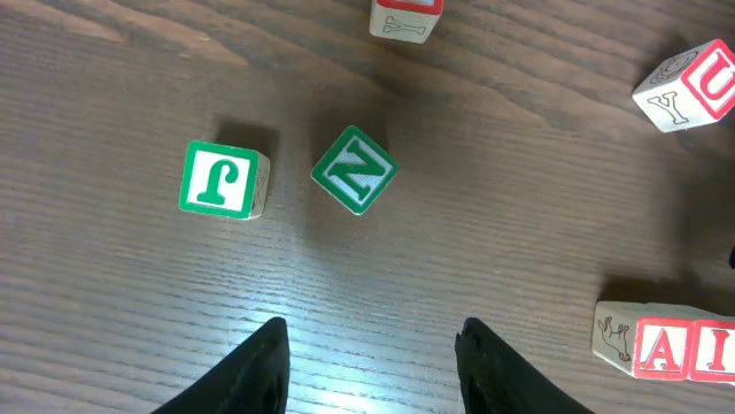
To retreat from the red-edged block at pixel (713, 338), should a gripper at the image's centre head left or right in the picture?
left
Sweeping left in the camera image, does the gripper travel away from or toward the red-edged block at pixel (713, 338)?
away from
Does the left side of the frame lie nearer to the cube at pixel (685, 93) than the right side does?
no
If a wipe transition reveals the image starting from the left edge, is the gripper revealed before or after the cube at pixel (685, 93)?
before
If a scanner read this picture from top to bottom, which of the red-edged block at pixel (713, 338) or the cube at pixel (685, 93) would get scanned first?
the cube
